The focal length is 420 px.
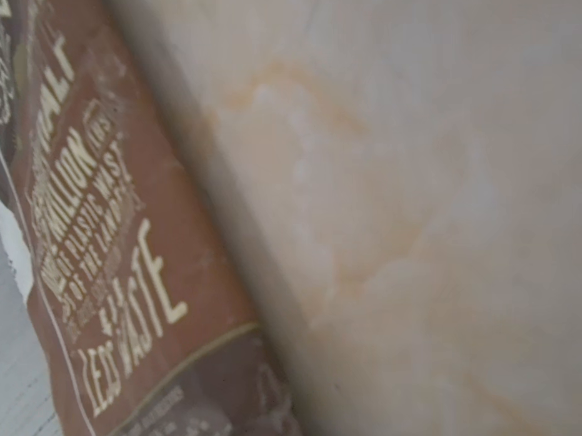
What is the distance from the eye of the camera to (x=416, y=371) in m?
0.060

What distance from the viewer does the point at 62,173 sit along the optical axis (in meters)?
0.108

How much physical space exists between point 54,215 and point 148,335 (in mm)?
50

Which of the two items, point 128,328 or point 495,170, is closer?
point 495,170

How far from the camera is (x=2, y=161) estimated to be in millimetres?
142

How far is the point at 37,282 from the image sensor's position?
13.5 centimetres

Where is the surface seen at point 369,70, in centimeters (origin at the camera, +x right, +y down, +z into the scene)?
(1.0, -1.7, 5.9)

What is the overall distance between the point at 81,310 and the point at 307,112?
0.086 metres

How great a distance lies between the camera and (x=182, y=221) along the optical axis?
0.084 meters

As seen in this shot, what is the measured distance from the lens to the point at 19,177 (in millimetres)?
131

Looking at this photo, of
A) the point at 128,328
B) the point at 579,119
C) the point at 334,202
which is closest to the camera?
the point at 579,119

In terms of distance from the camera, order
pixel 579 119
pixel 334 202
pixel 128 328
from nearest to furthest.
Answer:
pixel 579 119 < pixel 334 202 < pixel 128 328

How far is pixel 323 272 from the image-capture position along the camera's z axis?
7.1 centimetres

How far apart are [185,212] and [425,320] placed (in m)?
0.050

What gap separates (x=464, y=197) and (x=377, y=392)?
3.2cm

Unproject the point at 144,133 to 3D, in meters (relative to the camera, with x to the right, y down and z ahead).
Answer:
(-0.030, -0.016, 0.089)

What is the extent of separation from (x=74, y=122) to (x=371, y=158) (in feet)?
0.244

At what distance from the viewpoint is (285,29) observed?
2.71 inches

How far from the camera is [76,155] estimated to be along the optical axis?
0.334ft

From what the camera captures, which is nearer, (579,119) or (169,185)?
(579,119)

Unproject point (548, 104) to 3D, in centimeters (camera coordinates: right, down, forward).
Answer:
(2.5, -1.0, 4.5)

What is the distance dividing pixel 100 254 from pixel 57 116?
3.3 cm
